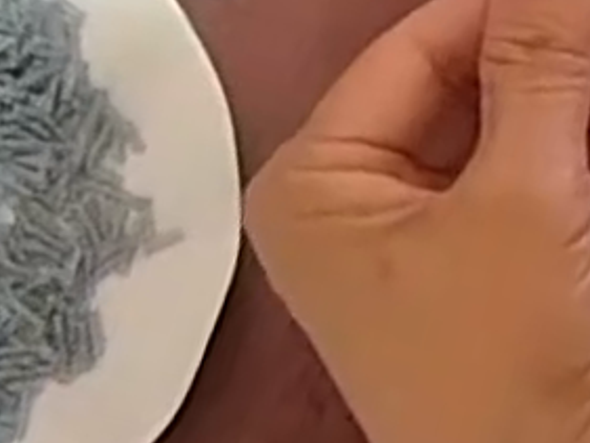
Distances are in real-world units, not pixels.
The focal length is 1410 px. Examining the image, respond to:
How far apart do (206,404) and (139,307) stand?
30 mm

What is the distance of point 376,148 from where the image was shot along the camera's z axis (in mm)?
269

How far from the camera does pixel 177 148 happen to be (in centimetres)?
37.1

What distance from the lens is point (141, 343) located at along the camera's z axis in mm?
362

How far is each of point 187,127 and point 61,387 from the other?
0.075 meters

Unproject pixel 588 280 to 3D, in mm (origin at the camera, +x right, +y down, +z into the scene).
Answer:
(50, 10, 239)

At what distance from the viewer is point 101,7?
0.380 m

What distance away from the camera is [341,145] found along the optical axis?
267mm

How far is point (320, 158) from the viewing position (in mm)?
266

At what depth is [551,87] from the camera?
25.2 cm

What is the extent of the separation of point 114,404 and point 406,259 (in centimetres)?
13.0

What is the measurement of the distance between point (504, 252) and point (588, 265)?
0.014m

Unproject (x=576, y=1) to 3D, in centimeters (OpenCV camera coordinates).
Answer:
(5.2, -4.1, 26.0)

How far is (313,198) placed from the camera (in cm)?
26.1

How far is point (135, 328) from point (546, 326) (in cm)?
15.0

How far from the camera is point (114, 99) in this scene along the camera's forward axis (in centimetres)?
37.7

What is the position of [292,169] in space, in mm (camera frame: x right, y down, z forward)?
(0, -10, 267)
